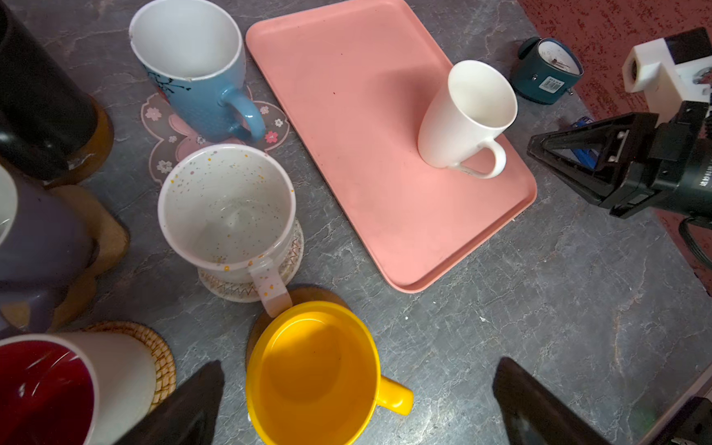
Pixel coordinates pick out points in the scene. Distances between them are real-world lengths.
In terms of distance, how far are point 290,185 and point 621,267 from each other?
0.477 meters

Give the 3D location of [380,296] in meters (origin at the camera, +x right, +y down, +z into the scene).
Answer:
(0.027, 0.076, 0.304)

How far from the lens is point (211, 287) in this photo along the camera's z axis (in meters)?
0.267

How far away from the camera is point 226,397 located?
0.812 ft

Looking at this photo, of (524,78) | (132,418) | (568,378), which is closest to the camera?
(132,418)

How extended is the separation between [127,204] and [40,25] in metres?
0.230

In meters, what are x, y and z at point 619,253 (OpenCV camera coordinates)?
(0.388, 0.042, 0.401)

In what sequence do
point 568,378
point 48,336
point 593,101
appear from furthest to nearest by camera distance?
1. point 593,101
2. point 568,378
3. point 48,336

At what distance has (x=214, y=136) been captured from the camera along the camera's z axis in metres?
0.294

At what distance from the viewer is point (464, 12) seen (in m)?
0.490

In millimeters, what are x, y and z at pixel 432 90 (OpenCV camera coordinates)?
(115, -186, 409)

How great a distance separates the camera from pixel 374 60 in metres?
0.401

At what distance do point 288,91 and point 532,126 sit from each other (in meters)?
0.382

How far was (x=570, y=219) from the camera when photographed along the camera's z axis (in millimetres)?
400

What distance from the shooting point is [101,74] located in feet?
1.010

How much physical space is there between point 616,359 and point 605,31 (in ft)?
1.709

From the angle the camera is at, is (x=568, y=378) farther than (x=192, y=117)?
Yes

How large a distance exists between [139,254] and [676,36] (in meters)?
0.510

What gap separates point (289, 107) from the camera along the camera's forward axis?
346mm

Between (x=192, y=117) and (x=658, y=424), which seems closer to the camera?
(x=192, y=117)

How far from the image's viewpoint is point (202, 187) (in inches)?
8.84

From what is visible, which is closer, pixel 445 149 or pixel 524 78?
pixel 445 149

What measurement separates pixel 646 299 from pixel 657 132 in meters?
0.306
